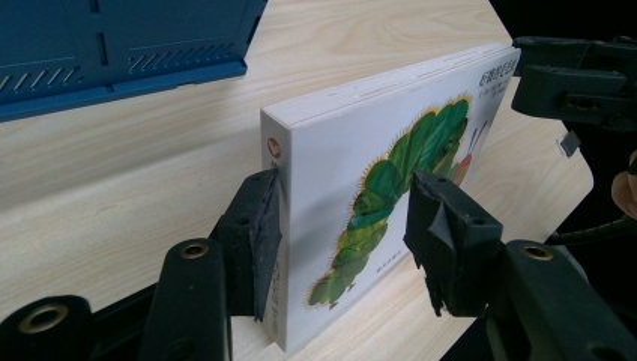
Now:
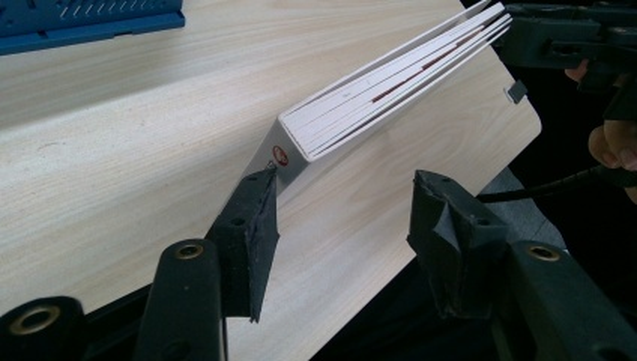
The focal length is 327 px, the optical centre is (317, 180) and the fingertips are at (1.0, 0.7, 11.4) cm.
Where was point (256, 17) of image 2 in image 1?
[315, 63]
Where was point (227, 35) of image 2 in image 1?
[287, 83]
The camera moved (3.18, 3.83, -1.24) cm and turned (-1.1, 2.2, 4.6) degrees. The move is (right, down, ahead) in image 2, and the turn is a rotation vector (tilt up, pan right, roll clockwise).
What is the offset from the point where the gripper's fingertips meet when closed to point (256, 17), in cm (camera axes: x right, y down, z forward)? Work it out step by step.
In image 1: (315, 63)
Lens distortion: small
Without the rotation = (315, 63) rotated by (1.1, -2.2, -4.6) degrees = (293, 57)
Shift in y = 57 - 17 = 40 px
Pixels from centre = 57 - 180 = -123 px
Depth = (focal length × move down - pixels from centre × move ahead) / shift = (327 × 3.83 - (-123) × (-1.24)) / 40 = (1252.41 - 152.52) / 40 = 1099.89 / 40 = 27.5 cm
Right of the camera = (x - centre x) × depth / focal length = (256 - 317) × 27.5 / 327 = -5.1 cm
Down from the camera = (y - centre y) × depth / focal length = (17 - 180) × 27.5 / 327 = -13.7 cm
From the fingertips = (right, down, depth) - fingertips = (-5.1, -13.7, 27.5) - (1.0, 0.7, 11.4) = (-6.1, -14.4, 16.1) cm
Would closing now pinch that exact spot? no
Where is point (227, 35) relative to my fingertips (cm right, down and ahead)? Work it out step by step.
In image 1: (287, 83)
Lens distortion: small
Without the rotation = (287, 83) rotated by (1.1, -2.2, -4.6) degrees = (266, 79)
Shift in y = 79 - 35 = 44 px
Pixels from centre = 79 - 180 = -101 px
Depth = (focal length × move down - pixels from centre × move ahead) / shift = (327 × 3.83 - (-101) × (-1.24)) / 44 = (1252.41 - 125.24) / 44 = 1127.17 / 44 = 25.6 cm
Right of the camera = (x - centre x) × depth / focal length = (227 - 317) × 25.6 / 327 = -7.0 cm
Down from the camera = (y - centre y) × depth / focal length = (35 - 180) × 25.6 / 327 = -11.4 cm
From the fingertips = (right, down, depth) - fingertips = (-7.0, -11.4, 25.6) - (1.0, 0.7, 11.4) = (-8.0, -12.1, 14.2) cm
Would closing now pinch that exact spot? no
